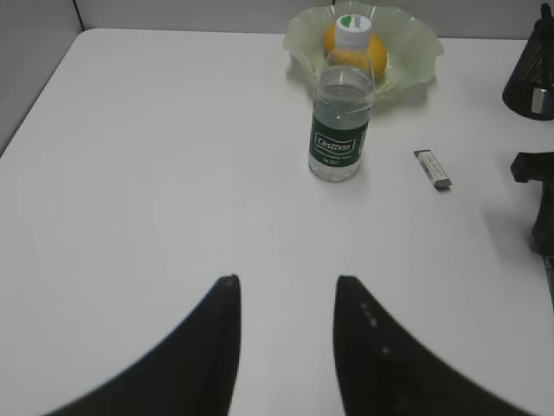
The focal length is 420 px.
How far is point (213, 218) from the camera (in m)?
0.44
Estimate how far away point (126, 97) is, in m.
0.57
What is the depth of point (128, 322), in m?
0.36
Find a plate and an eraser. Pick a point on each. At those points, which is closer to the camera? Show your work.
Plate: at (415, 52), depth ≈ 60.4 cm
Eraser: at (433, 169), depth ≈ 48.0 cm
Compare the depths: 48.0 < 60.4
Closer to the camera: eraser
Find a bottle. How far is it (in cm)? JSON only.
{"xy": [342, 113], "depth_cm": 40.7}
